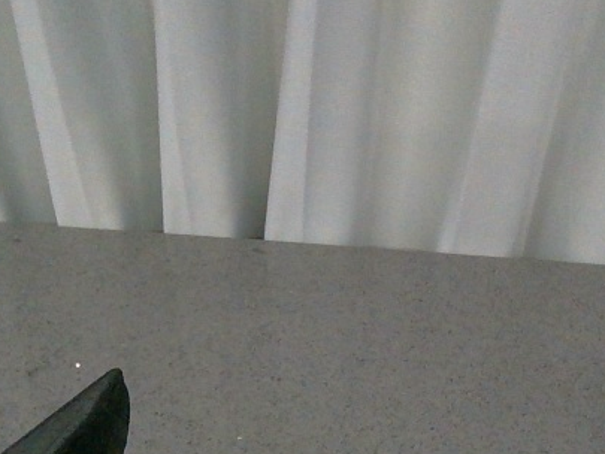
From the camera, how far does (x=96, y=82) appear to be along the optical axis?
63.3cm

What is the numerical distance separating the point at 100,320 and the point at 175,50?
0.266 m

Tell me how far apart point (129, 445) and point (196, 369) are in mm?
91

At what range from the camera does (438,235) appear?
2.265 ft

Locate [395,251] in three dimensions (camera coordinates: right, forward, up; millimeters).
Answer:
(108, 691, -29)

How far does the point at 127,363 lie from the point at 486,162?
402 mm

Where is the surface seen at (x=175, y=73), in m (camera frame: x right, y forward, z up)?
(-0.124, 0.594, 0.149)

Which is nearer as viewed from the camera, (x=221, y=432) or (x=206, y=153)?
(x=221, y=432)

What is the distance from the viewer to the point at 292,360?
0.513m

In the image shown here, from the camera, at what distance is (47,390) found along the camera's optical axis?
0.475 meters

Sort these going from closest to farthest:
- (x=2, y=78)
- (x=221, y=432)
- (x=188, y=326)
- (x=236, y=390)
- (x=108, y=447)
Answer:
(x=108, y=447) < (x=221, y=432) < (x=236, y=390) < (x=188, y=326) < (x=2, y=78)

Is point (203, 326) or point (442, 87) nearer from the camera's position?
point (203, 326)

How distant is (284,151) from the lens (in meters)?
0.631

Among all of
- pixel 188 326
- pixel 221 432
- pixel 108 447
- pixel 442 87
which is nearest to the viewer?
pixel 108 447

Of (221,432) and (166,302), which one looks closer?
(221,432)

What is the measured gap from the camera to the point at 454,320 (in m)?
0.570

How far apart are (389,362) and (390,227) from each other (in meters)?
0.219

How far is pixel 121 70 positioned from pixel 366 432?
0.450 m

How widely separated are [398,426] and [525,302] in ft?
0.757

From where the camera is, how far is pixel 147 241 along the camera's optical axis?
0.702 metres

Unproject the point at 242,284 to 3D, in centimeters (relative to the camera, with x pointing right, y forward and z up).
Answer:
(-6.2, 62.2, -6.0)

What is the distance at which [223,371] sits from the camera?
49.8 centimetres

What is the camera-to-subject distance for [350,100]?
0.603 meters
